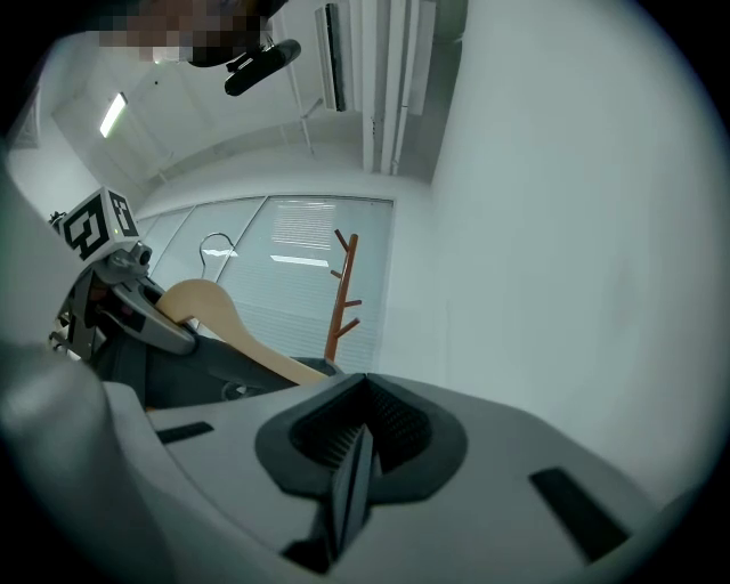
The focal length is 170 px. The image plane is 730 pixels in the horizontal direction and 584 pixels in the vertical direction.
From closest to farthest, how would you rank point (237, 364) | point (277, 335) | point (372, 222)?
point (237, 364), point (277, 335), point (372, 222)

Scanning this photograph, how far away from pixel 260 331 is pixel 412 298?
778 mm

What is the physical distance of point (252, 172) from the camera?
1320 millimetres

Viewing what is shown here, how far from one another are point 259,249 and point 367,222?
0.71 m

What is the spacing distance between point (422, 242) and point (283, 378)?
1038 millimetres

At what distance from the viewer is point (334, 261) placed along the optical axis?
0.94 metres

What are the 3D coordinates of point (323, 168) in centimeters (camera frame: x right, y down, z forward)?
(-39.4, -112.6, 135.0)

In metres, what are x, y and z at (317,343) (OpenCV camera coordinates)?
(-0.225, 0.241, 0.758)

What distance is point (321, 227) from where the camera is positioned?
1.04 m

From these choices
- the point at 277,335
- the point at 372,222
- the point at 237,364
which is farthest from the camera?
the point at 372,222

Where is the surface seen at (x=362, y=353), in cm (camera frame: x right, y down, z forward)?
(-2.1, 28.8, 78.0)

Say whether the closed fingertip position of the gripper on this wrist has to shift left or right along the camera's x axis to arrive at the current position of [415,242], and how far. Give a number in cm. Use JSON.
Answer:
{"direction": "right", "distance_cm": 30.8}

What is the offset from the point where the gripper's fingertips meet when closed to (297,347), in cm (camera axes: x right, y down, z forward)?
(-31.4, 20.5, 63.8)

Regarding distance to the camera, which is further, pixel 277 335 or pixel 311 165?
pixel 311 165

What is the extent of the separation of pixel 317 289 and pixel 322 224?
468 mm

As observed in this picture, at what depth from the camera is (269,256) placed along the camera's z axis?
93.4 centimetres

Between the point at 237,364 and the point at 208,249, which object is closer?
the point at 237,364

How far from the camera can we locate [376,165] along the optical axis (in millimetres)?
1321

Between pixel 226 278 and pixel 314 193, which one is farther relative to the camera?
pixel 314 193

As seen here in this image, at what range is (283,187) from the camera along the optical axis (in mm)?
1204

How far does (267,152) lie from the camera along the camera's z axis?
1522 mm

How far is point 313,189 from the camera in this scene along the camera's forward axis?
1196 mm

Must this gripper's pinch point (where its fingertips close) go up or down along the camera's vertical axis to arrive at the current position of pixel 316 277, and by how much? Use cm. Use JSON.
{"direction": "up", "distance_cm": 12.7}

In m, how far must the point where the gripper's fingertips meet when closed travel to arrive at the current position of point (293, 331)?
0.76

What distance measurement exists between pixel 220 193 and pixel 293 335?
1573 mm

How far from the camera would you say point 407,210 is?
113.4 cm

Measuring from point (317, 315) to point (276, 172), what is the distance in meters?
1.45
